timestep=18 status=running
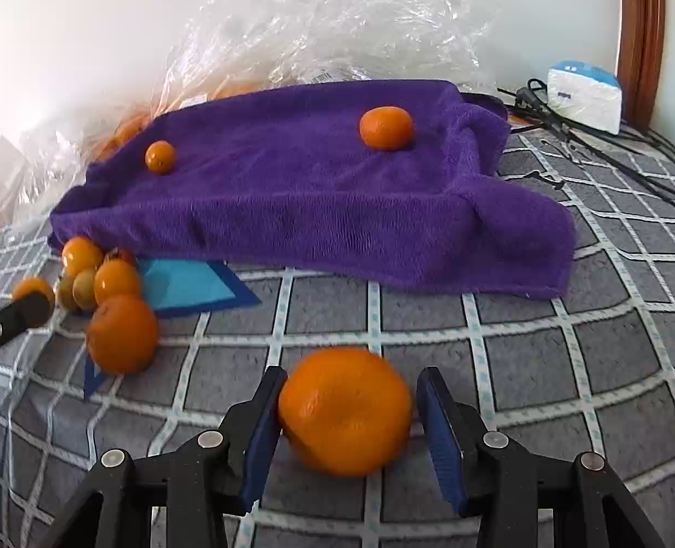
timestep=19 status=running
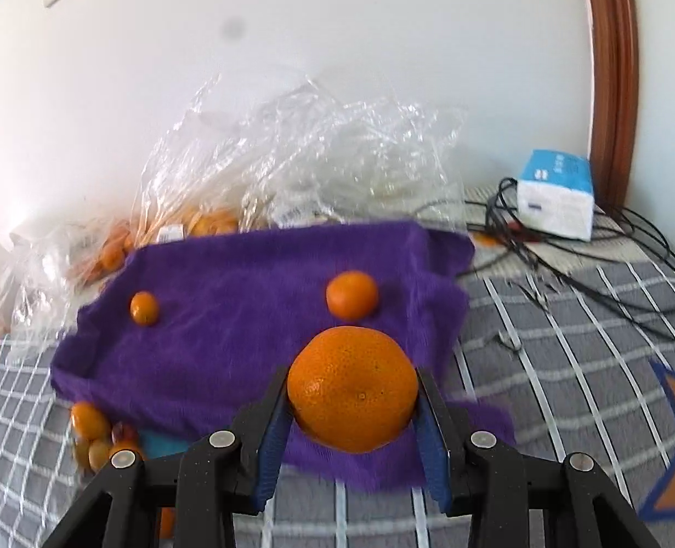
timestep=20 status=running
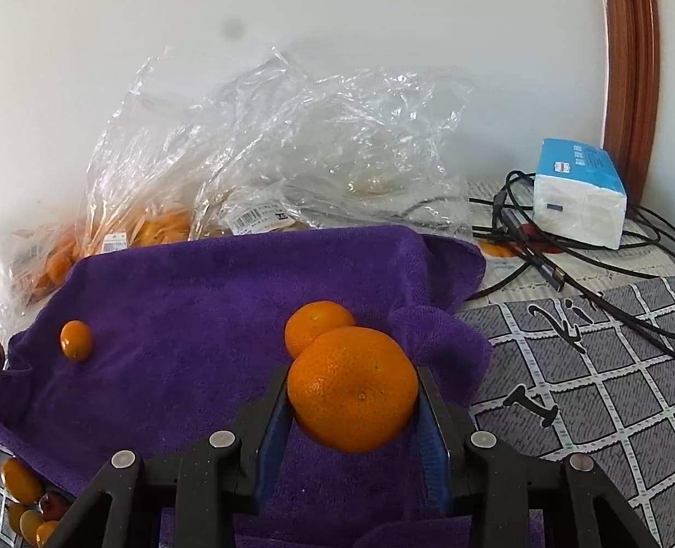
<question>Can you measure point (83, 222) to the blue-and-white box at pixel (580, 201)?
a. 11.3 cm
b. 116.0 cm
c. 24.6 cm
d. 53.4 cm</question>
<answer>d</answer>
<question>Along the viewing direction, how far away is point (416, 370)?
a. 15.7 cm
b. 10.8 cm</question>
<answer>b</answer>
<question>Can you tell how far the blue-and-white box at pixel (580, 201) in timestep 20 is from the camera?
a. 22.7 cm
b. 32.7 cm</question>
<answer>a</answer>
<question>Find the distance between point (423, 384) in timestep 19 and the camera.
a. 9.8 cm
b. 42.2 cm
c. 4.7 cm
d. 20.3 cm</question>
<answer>a</answer>
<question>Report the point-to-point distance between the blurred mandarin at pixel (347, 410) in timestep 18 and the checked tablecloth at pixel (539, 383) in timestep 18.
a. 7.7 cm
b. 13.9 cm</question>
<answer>a</answer>
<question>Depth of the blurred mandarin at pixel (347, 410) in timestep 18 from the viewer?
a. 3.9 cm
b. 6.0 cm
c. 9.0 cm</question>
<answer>c</answer>
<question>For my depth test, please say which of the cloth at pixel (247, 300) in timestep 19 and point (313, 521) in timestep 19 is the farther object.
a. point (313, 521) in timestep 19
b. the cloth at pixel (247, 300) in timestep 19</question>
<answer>b</answer>
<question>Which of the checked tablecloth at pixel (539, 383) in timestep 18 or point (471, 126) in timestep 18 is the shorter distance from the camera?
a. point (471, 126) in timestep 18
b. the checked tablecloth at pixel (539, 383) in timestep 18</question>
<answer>b</answer>
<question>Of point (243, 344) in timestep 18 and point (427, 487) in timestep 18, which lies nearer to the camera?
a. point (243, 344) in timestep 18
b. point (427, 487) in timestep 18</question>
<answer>b</answer>
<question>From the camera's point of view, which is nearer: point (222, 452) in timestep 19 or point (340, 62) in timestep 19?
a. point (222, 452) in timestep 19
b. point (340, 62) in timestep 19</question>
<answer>a</answer>
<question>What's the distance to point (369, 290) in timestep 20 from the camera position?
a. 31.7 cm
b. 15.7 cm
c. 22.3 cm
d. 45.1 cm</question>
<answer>c</answer>
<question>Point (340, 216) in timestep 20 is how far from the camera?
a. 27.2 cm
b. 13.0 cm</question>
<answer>a</answer>
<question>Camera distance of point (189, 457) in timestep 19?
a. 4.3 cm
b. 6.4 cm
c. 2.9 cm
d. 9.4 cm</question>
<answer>b</answer>
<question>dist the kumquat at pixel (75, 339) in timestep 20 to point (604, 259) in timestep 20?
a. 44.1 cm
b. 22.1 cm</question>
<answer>a</answer>
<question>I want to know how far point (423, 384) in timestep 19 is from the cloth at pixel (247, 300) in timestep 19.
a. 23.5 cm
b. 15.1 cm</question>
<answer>a</answer>
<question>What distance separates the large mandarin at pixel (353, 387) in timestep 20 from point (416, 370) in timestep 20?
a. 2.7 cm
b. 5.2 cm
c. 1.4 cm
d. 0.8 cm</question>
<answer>a</answer>
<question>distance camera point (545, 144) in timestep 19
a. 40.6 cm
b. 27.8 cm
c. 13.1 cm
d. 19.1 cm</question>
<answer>a</answer>
